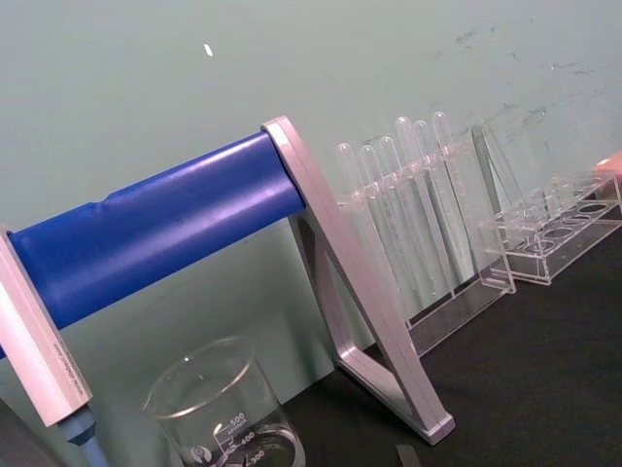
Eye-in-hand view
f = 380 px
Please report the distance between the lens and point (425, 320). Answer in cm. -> 48.7 centimetres
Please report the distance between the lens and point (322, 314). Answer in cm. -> 43.2 centimetres
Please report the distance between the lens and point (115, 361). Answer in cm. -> 39.5 centimetres
